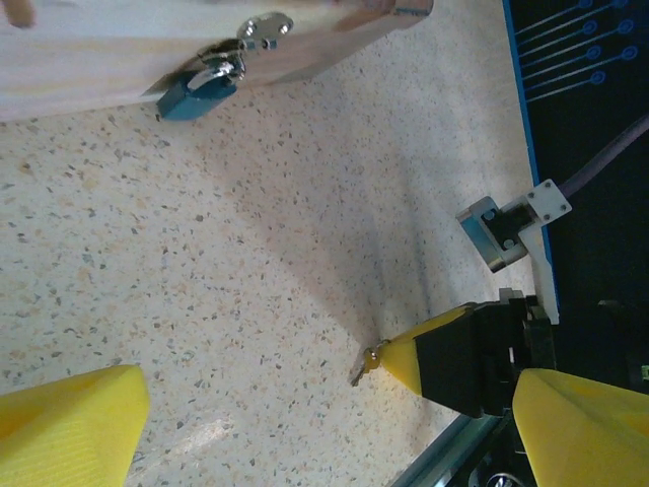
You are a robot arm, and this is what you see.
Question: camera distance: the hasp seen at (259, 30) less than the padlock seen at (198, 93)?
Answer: Yes

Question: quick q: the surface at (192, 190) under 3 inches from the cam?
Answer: No

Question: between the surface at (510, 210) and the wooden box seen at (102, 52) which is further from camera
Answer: The surface at (510, 210)

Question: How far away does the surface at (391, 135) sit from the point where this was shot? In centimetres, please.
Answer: 31.5 centimetres

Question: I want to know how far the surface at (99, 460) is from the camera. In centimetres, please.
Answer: 7.6 centimetres

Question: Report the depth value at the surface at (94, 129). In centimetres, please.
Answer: 15.7 centimetres

